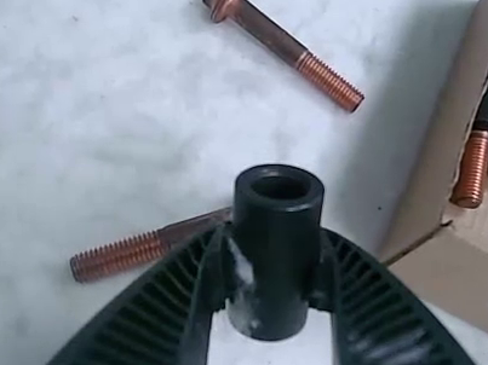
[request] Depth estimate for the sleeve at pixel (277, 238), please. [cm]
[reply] Roughly 11.6 cm.
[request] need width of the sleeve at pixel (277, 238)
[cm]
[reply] Roughly 2.1 cm.
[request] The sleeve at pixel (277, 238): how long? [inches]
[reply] Roughly 1.7 in.
